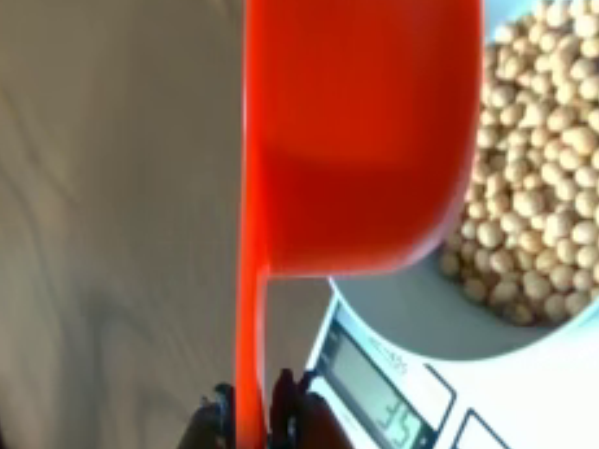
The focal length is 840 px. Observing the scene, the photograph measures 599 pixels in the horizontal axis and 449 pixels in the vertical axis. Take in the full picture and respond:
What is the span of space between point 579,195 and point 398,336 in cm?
5.9

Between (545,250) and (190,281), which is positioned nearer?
(545,250)

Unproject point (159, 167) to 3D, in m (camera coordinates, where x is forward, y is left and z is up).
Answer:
(0.509, 0.086, 0.035)

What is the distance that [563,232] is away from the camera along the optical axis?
0.22 metres

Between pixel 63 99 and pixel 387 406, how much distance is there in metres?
0.43

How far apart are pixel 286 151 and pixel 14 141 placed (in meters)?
0.69

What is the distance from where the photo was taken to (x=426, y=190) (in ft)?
0.31

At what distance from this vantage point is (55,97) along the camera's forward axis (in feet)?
2.17

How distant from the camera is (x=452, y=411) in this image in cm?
28.3

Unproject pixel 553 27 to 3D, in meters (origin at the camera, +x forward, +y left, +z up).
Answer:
(0.236, -0.070, 0.055)

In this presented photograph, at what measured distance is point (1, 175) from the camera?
738mm

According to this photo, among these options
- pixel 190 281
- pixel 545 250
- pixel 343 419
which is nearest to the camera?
pixel 545 250

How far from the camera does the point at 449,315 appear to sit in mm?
235

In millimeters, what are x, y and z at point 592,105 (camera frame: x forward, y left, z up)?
(225, -77, 32)

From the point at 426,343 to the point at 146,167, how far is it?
1.098 feet

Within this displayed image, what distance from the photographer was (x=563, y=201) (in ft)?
0.74

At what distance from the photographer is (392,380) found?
1.005ft

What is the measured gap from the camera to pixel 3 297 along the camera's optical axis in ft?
2.25

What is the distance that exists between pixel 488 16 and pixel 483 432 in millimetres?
127

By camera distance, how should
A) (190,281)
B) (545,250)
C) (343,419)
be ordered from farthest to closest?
(190,281) → (343,419) → (545,250)

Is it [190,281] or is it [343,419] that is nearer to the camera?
[343,419]
